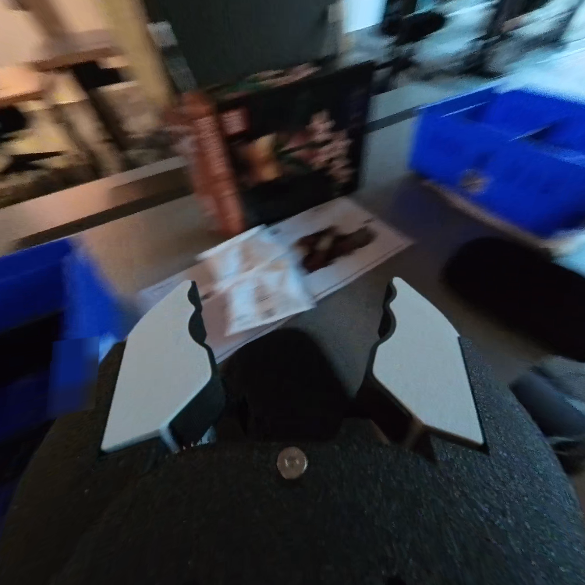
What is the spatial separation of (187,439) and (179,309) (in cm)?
5.0

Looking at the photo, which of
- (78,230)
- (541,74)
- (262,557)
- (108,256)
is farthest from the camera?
(541,74)

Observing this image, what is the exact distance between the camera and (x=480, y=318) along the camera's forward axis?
0.305 meters

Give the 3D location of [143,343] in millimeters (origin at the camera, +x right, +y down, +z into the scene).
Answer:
(-51, 17, 84)

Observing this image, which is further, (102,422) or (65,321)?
(65,321)

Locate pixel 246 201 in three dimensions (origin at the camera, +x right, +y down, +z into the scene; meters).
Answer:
(-0.072, -0.144, 0.389)

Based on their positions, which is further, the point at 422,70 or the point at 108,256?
the point at 422,70

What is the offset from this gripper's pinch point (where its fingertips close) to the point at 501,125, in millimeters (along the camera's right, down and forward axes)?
(412, -321, 340)

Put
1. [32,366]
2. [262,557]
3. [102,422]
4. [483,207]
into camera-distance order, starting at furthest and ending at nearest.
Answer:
[483,207], [32,366], [102,422], [262,557]

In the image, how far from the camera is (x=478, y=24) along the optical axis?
3389 millimetres

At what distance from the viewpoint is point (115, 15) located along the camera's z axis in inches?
11.50

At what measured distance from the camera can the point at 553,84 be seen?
7.247 ft

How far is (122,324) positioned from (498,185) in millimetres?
583

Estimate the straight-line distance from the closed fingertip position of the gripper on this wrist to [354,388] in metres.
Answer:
0.184

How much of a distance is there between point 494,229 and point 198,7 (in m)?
0.517

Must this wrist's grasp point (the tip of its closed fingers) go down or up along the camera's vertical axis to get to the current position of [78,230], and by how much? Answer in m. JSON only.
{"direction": "up", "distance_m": 0.113}

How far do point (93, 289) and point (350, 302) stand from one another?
32.5cm

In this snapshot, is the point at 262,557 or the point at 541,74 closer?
the point at 262,557

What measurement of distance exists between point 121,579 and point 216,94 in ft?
1.283

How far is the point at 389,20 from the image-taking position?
213.4 centimetres

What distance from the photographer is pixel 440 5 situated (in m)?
2.068

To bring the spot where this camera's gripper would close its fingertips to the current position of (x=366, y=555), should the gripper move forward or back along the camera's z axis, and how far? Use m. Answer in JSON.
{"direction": "back", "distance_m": 0.106}

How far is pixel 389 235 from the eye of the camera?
0.401 meters

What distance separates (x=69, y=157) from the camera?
2.251 m

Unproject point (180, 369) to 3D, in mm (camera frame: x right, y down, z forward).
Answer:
(-34, 23, 75)

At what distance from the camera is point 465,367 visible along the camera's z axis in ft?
0.242

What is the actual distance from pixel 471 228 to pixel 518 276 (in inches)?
4.53
